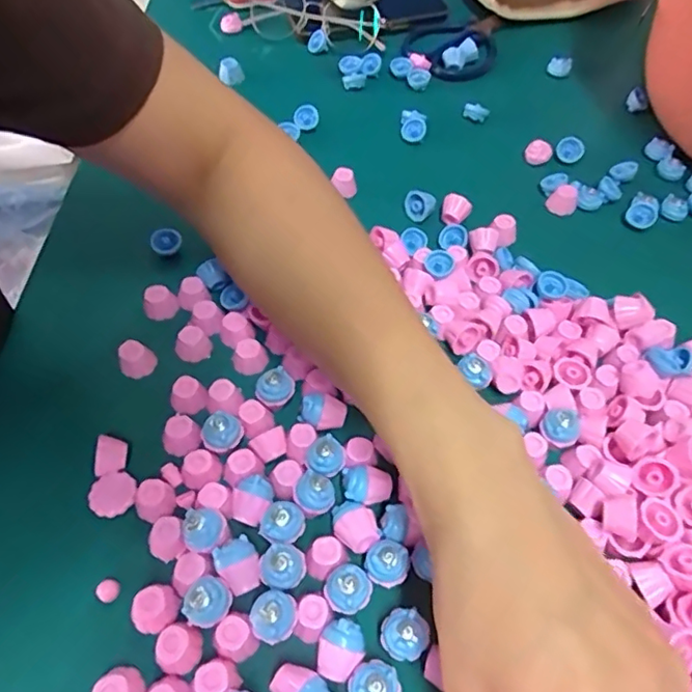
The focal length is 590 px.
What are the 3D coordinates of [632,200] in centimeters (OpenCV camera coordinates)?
(20.3, -10.2, 42.1)

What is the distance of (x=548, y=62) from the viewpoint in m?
0.533

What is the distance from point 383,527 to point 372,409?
0.079m

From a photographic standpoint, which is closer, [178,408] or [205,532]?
[205,532]

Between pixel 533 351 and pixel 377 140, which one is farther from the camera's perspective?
pixel 377 140

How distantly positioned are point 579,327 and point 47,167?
0.771 meters

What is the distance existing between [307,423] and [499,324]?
0.422 feet

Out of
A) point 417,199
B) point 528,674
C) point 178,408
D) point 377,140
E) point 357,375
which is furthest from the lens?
point 377,140

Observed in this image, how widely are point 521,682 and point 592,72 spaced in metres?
0.533

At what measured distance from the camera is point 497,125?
484 mm

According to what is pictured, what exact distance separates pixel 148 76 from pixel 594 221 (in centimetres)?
31.6

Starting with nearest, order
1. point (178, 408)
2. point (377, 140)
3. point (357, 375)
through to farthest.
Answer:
point (357, 375), point (178, 408), point (377, 140)

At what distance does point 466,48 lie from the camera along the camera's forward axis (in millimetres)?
511

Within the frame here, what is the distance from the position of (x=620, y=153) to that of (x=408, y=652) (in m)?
0.399

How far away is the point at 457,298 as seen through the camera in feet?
1.179

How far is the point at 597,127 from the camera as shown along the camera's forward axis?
48.5 cm

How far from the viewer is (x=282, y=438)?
30.3 cm

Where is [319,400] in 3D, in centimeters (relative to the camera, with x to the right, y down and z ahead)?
(-1.4, 2.9, 31.0)

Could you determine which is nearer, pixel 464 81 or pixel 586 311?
pixel 586 311

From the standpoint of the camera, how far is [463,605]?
195 millimetres

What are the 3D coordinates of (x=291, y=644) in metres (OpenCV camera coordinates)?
(-0.025, 0.134, 0.259)

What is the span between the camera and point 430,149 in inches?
19.46

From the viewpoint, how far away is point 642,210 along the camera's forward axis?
1.365 feet
